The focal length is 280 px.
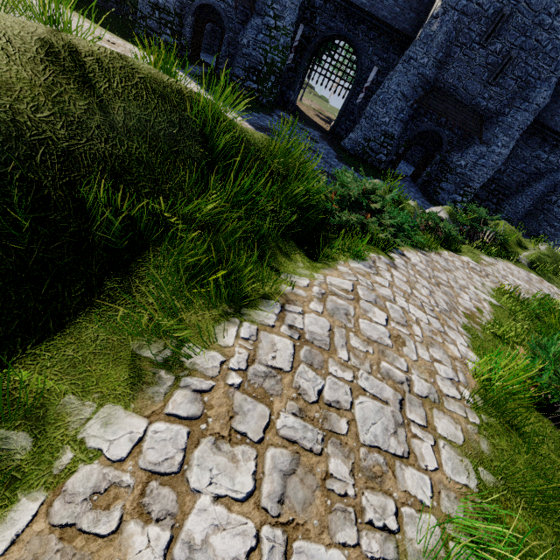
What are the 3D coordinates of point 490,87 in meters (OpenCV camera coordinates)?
(15.44, -14.09, 20.55)

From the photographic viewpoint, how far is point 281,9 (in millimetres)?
20219

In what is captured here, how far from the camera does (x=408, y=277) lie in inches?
201

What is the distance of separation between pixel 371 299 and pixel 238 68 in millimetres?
25987

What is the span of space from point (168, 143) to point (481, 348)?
545 centimetres

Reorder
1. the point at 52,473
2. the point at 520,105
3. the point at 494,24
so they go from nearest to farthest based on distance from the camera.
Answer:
the point at 52,473 < the point at 494,24 < the point at 520,105

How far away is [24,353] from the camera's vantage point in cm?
189

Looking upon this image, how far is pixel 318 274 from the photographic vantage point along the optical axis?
3.86 m

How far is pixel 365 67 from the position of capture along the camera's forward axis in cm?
2395

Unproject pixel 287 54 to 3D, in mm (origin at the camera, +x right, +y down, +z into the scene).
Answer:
(597, -18093, 22484)

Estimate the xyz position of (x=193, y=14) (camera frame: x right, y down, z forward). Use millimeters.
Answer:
(-6729, -20732, 21859)

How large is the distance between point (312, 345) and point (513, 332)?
5047 millimetres

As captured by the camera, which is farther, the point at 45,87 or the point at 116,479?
the point at 45,87

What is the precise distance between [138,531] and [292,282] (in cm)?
249

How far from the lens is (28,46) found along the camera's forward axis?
251 centimetres

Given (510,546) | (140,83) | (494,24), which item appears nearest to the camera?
(510,546)

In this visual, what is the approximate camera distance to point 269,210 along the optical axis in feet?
14.7

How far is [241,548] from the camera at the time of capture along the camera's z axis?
1.55 metres

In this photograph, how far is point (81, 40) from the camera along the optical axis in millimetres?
2957

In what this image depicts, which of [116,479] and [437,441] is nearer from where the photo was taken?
[116,479]

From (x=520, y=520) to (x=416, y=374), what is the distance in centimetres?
129

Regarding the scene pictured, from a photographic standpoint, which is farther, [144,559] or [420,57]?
[420,57]

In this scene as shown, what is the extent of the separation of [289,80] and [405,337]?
2923cm
